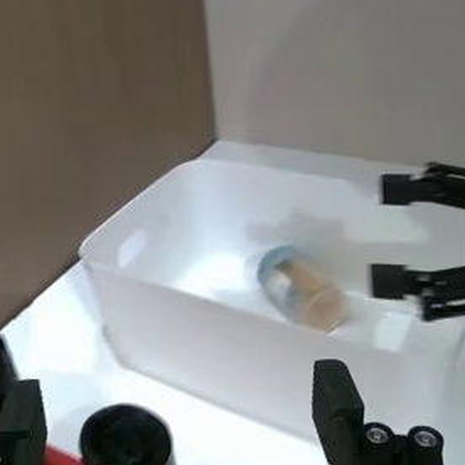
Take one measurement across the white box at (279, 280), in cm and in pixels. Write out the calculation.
Actual size ≈ 22.3 cm
Endpoints: (229, 408), (322, 175)
Size in the image = √((322 - 229)² + (408 - 175)²) = 251 px
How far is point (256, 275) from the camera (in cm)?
67.1
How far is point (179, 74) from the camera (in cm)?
88.1
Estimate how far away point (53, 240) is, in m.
0.710
